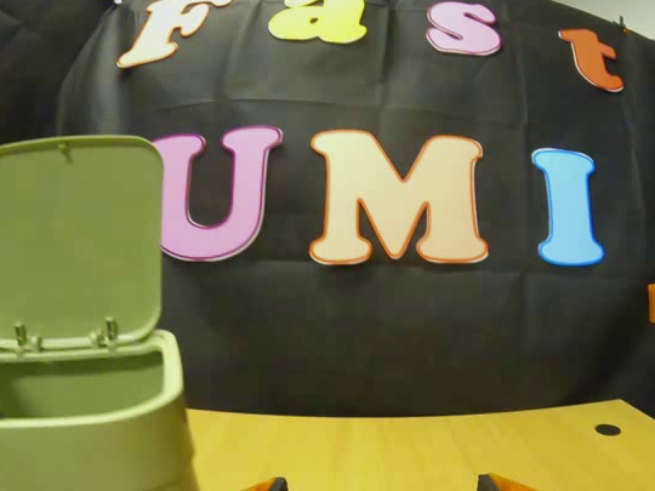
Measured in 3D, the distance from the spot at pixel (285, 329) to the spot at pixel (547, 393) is 57.8 centimetres.
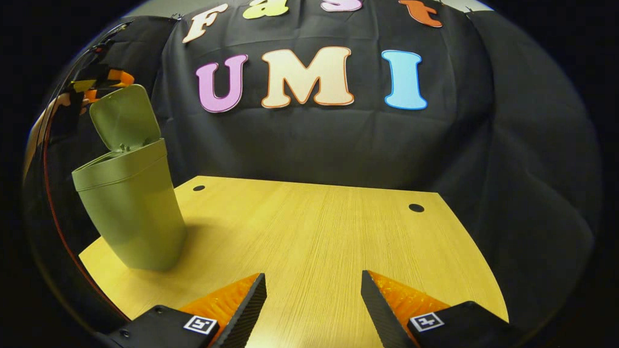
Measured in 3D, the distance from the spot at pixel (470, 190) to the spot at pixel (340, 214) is 58.2 centimetres.
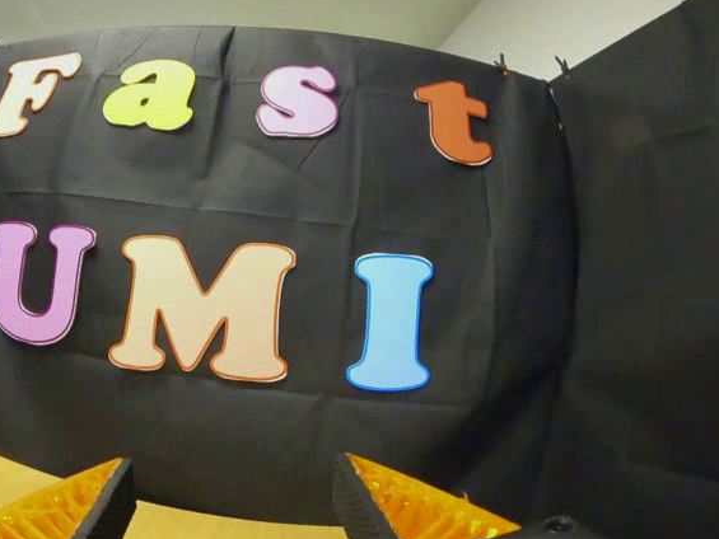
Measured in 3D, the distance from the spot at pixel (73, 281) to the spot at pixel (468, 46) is 215.6 centimetres.
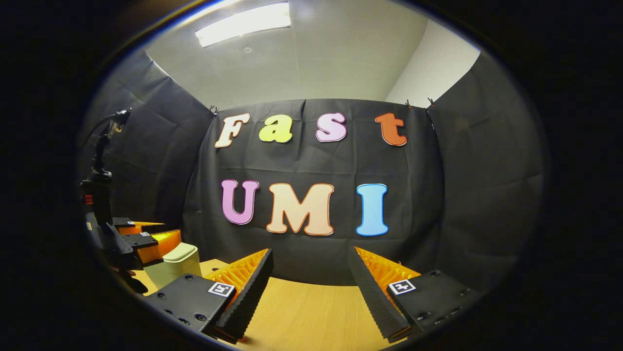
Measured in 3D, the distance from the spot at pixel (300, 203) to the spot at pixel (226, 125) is 96.5 centimetres.
